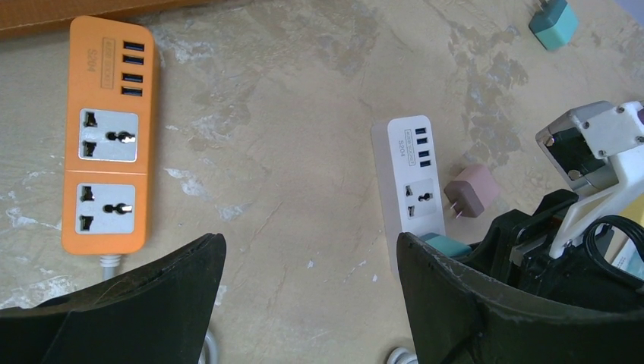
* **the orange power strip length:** 15.6 centimeters.
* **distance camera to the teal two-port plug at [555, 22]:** 37.8 centimeters.
